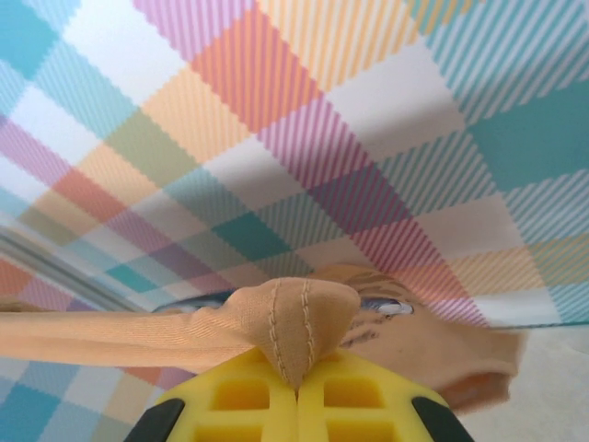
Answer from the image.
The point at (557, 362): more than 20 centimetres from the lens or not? yes
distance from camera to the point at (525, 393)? about 44.8 centimetres
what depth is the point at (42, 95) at about 38.9 centimetres
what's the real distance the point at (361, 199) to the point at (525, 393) about 32.7 centimetres
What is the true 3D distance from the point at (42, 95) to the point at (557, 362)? about 68.2 centimetres
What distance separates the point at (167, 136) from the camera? about 39.4 centimetres
